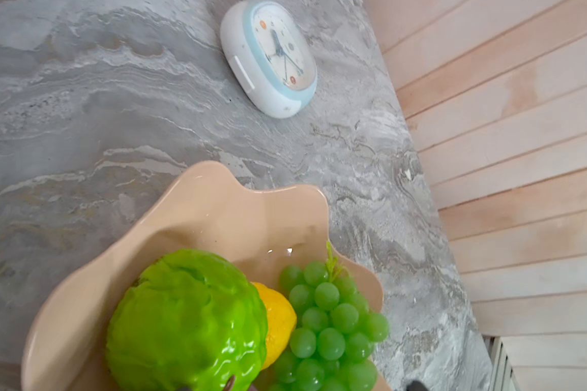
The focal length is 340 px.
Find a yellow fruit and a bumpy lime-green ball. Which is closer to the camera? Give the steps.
Yellow fruit: at (276, 320), depth ≈ 21.8 cm
Bumpy lime-green ball: at (187, 331), depth ≈ 15.0 cm
Compare the depths: 15.0 < 21.8
Answer: bumpy lime-green ball
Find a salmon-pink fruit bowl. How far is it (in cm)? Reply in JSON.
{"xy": [222, 187], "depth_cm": 20.8}
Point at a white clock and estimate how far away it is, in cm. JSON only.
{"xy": [269, 56], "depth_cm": 30.3}
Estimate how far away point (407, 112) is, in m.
0.683
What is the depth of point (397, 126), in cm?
57.4
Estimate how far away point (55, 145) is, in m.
0.198
